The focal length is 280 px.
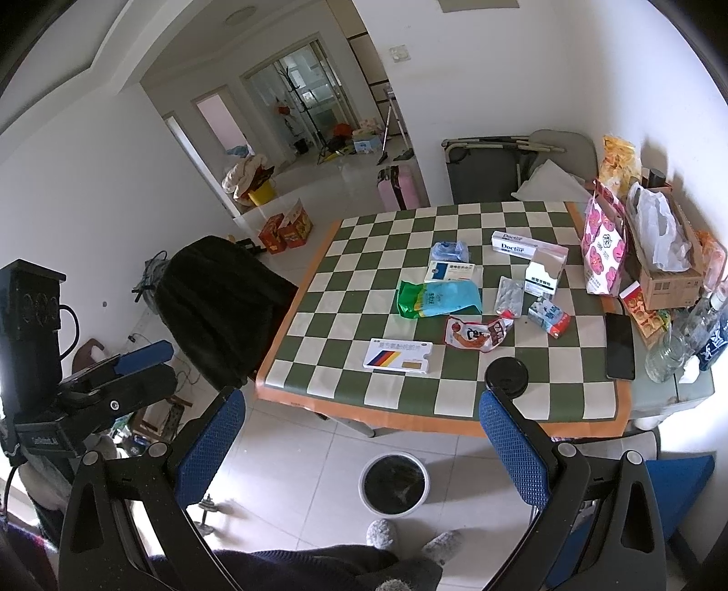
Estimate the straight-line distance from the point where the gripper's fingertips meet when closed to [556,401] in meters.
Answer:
0.476

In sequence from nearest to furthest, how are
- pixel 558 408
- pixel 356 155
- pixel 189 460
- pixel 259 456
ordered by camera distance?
pixel 189 460 < pixel 558 408 < pixel 259 456 < pixel 356 155

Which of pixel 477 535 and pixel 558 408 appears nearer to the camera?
pixel 558 408

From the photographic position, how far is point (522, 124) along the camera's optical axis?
1006mm

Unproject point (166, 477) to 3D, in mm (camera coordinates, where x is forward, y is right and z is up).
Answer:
(62, -64, -55)

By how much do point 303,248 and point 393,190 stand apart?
109.5 centimetres

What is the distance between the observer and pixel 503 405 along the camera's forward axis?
92mm

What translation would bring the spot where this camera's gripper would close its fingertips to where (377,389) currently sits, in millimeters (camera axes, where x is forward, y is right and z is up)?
(448, 30, -135)

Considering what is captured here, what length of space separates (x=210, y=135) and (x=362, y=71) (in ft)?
7.988

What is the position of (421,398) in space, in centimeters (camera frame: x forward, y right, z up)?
(52.9, 11.7, -17.7)

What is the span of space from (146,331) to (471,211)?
2.407m

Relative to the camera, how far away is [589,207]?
45.3cm

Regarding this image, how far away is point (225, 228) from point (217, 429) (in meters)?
3.227

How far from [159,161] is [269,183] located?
1.848 meters

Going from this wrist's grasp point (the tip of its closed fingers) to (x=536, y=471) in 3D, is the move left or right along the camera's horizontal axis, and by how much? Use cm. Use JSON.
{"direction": "right", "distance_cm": 5.0}

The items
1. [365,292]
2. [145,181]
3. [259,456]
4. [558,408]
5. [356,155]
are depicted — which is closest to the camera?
[558,408]

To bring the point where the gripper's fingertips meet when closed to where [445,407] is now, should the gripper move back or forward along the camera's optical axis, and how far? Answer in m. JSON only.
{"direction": "forward", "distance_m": 0.369}

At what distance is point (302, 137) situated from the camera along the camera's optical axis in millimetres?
4571

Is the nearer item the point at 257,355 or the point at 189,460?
the point at 189,460

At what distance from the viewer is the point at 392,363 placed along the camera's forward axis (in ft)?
1.963

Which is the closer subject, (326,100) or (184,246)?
(184,246)

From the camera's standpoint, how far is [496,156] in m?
1.133

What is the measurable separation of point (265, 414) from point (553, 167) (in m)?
2.062

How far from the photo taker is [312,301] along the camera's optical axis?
0.830 meters

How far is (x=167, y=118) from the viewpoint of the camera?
8.087ft

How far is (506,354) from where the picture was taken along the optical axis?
0.512 m

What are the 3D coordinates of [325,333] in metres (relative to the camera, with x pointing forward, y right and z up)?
(0.731, -0.098, -0.065)
